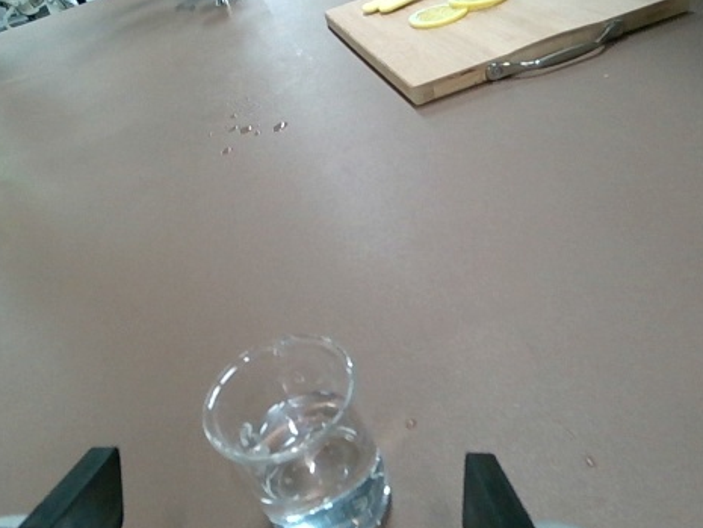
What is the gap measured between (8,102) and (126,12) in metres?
0.490

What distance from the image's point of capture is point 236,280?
1.084 feet

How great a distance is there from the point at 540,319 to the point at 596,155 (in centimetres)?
13.8

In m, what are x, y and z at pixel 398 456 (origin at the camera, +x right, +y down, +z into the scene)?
(0.017, 0.070, 0.215)

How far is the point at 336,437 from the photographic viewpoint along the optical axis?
0.572ft

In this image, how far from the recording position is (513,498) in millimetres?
126

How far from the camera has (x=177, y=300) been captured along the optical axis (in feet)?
1.085

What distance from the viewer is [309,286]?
0.309 m

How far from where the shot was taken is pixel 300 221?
364mm

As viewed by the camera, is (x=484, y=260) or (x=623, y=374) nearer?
(x=623, y=374)

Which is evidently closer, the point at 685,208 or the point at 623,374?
the point at 623,374

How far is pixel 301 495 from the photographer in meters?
0.175

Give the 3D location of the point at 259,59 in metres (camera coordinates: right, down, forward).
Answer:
(-0.107, -0.238, 0.673)

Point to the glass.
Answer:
[298, 447]

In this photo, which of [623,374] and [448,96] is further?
[448,96]

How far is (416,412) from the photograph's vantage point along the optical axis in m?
0.229

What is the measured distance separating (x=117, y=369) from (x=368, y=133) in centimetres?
24.7

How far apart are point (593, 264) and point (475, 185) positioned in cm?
9.7
